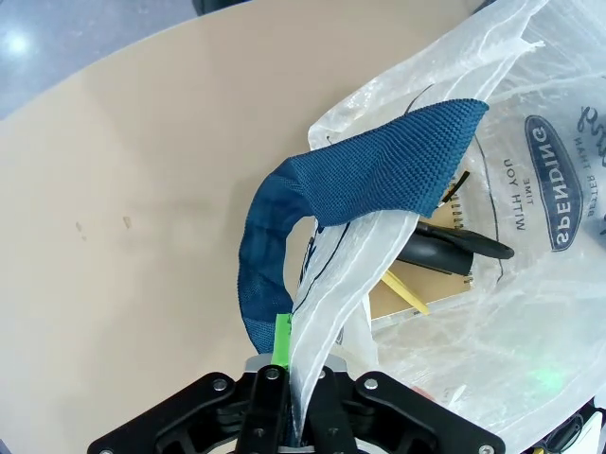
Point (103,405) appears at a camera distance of 33.4 cm.
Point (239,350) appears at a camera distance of 36.4 cm.
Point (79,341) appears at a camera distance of 33.2 cm.
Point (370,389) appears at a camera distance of 9.3 cm.
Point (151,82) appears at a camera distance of 34.6 cm.
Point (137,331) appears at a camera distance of 34.5 cm.
